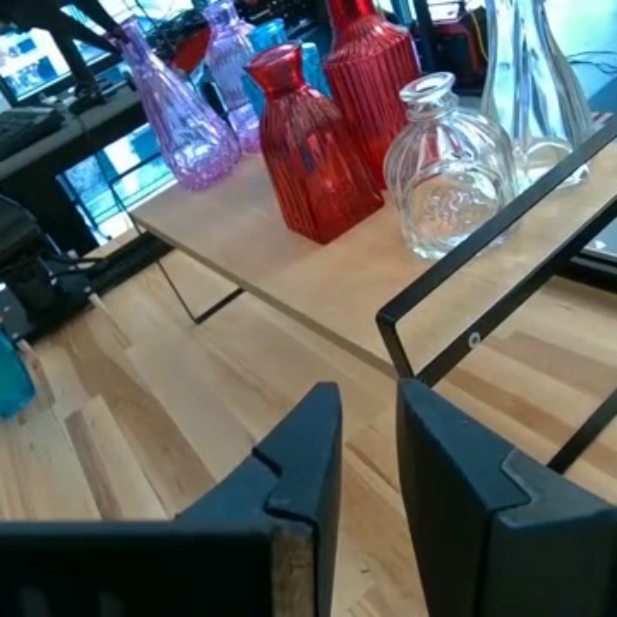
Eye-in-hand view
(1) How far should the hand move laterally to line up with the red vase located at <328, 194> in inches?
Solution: Left: 0.1 inches.
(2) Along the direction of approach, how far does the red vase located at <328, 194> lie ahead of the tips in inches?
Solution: 9.7 inches.
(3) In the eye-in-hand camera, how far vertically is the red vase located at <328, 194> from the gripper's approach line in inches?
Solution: Up: 0.1 inches.
